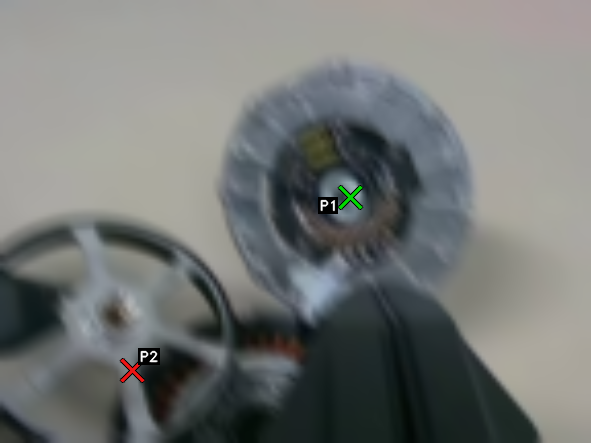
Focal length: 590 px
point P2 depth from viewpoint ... 19.5cm.
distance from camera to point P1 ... 21.2cm.
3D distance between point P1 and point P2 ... 9.5cm.
